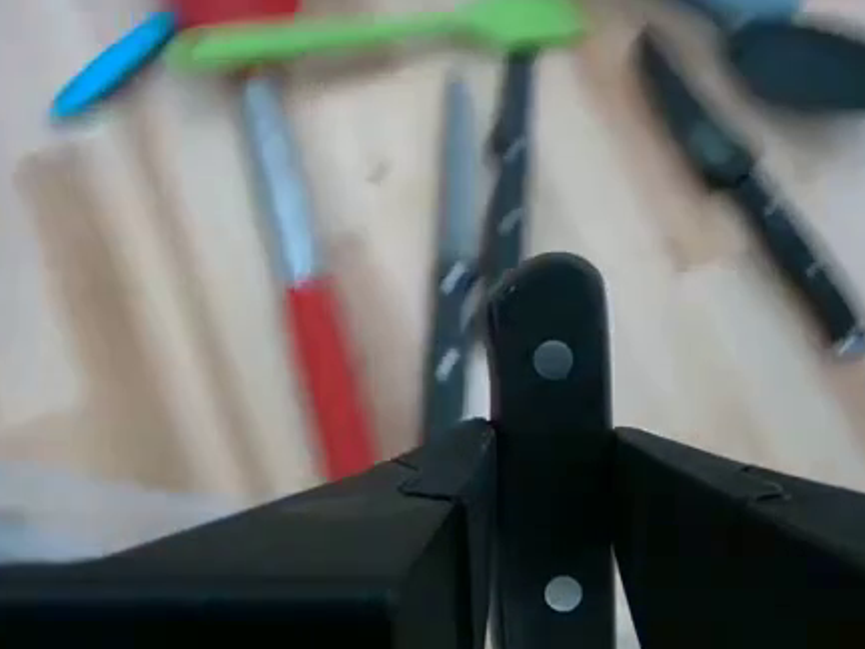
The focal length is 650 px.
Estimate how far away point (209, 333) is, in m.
0.265
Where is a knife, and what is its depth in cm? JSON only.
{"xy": [723, 163], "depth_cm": 33.1}
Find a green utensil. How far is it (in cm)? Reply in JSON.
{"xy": [523, 19], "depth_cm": 34.4}
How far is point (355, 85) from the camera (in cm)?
31.6
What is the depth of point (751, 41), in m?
0.365
